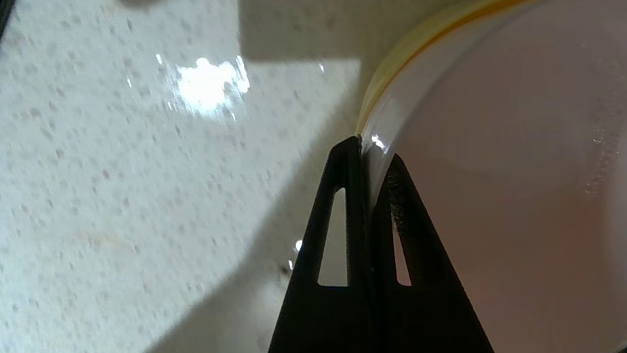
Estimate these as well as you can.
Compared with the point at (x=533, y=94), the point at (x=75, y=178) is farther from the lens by 4.1 cm.
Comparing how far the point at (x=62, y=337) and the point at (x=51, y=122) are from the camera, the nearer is the point at (x=51, y=122).
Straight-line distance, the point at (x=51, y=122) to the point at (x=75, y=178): 2.7 cm.
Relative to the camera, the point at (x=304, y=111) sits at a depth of 19.0 cm.
